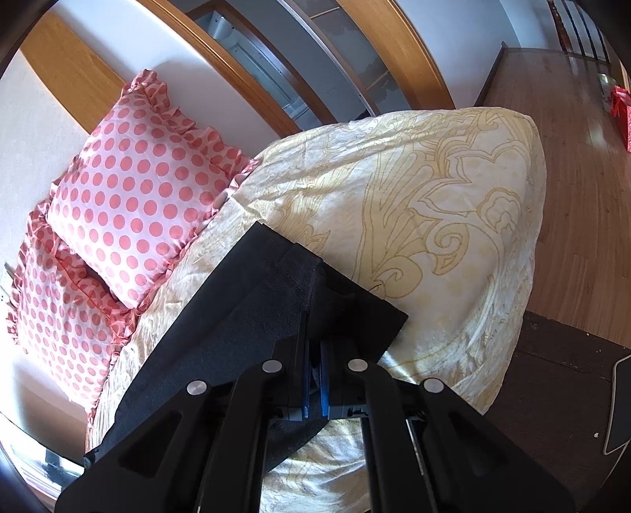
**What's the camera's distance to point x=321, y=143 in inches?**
11.2 in

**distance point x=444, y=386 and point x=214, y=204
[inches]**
17.3 in

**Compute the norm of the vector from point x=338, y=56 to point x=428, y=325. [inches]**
51.5 in

